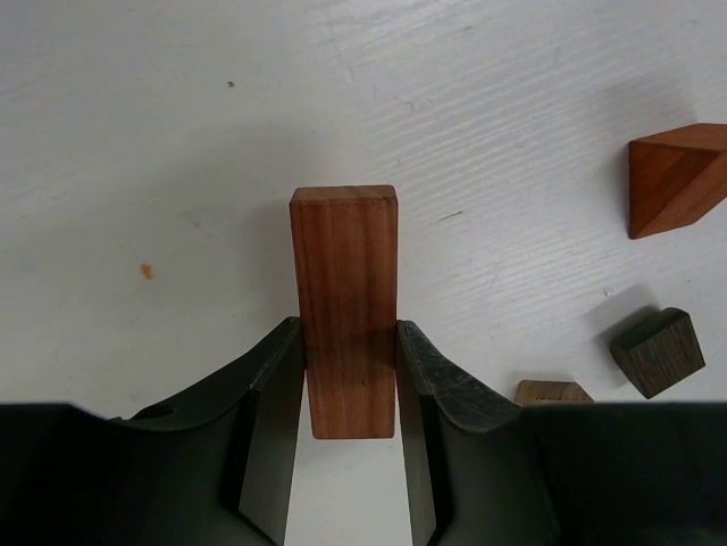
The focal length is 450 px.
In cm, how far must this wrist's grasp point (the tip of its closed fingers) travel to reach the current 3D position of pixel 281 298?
4.1

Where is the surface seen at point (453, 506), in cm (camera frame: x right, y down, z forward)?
(1.2, 3.2, 6.3)

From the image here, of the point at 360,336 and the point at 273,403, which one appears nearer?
the point at 273,403

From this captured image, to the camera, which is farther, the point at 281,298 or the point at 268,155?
the point at 281,298

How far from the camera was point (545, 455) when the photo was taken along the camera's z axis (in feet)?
0.110

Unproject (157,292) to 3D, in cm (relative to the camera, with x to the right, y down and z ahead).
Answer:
(-8.1, 0.5, 17.1)

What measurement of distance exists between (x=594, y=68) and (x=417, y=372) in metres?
0.135

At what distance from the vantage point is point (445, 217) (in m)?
0.173

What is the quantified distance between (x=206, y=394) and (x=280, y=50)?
0.115 meters

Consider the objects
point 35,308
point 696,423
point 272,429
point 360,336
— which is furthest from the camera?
point 35,308

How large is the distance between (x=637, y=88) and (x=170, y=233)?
0.595 ft

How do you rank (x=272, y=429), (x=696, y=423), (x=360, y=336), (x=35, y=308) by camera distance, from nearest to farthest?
(x=696, y=423) → (x=272, y=429) → (x=360, y=336) → (x=35, y=308)

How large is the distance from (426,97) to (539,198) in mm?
60

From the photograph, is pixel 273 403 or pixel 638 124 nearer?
pixel 273 403

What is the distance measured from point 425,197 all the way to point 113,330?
133mm

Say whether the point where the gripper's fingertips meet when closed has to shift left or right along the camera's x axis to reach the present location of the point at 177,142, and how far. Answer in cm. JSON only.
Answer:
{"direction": "left", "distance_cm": 5.9}

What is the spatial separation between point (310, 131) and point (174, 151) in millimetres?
48

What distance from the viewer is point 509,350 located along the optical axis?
0.655ft

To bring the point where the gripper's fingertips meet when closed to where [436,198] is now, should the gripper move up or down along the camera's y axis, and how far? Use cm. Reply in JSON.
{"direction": "up", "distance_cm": 4.7}

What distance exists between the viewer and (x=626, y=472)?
1.21 inches

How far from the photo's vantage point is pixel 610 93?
16.3 cm

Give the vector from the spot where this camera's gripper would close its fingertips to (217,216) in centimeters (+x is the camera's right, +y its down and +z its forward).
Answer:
(-4.9, -3.9, 1.4)

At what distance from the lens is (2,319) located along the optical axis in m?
0.168

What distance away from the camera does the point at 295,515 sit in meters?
0.222

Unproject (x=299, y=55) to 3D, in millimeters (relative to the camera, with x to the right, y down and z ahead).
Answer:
(-22, -74, 147)

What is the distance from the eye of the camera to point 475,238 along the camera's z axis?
0.583 feet

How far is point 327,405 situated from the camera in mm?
152
